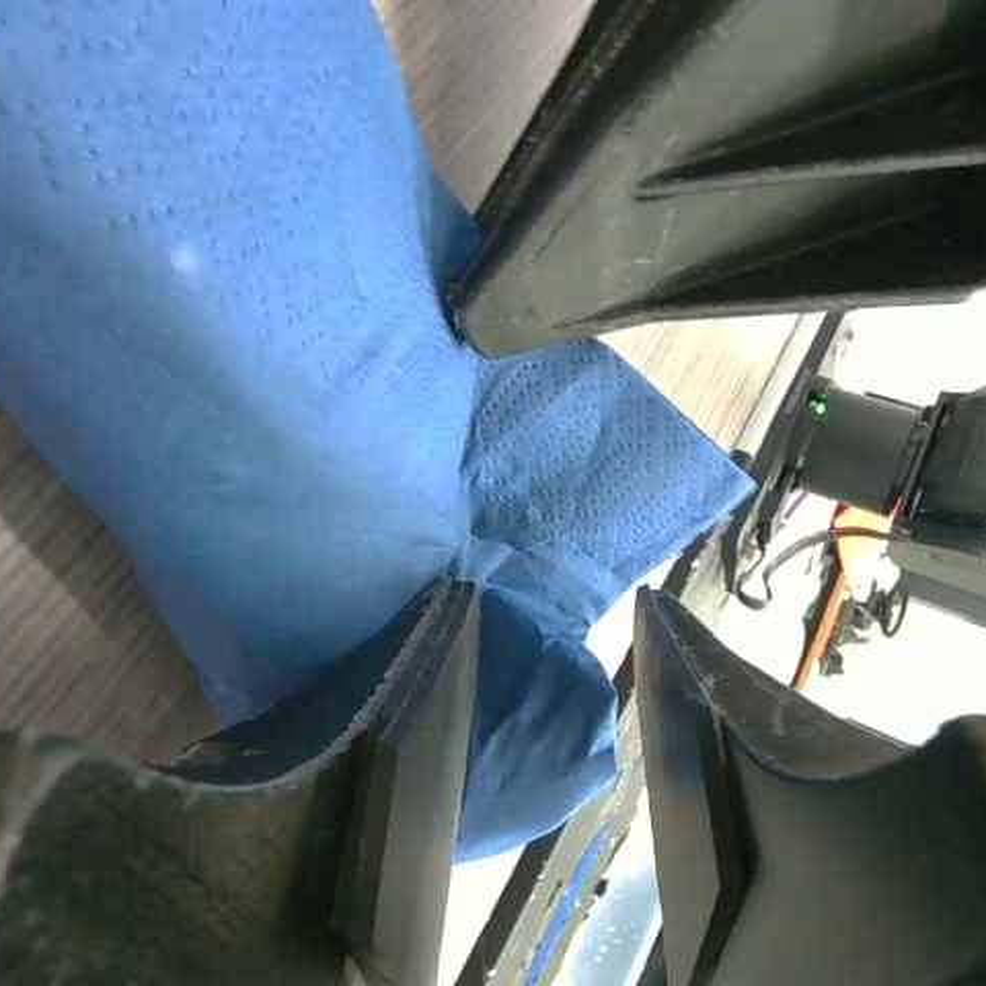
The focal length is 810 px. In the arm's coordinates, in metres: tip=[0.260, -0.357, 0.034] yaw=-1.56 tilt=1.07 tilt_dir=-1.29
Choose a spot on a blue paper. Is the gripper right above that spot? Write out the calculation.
Blue paper: pixel (307, 457)
Going straight down, the gripper lands at: (548, 596)
Error right in the picture ≈ -0.038 m
Error up in the picture ≈ 0.049 m
Picture right, in the arm's axes = (cos(yaw), sin(yaw)) = (cos(-1.56), sin(-1.56)) = (0.011, -1.000)
Picture up, in the arm's axes = (-sin(yaw), cos(yaw)) = (1.000, 0.011)
Move = error right × picture right + error up × picture up = -0.038 × (0.011, -1.000) + 0.049 × (1.000, 0.011) = (0.049, 0.039) m
Goal = tip + move = (0.260, -0.357) + (0.049, 0.039) = (0.309, -0.318) m
Length of the move = √(0.049² + 0.039²) = 0.063 m
Lined up (within 0.02 m)? 0.063 ≥ 0.02, so no
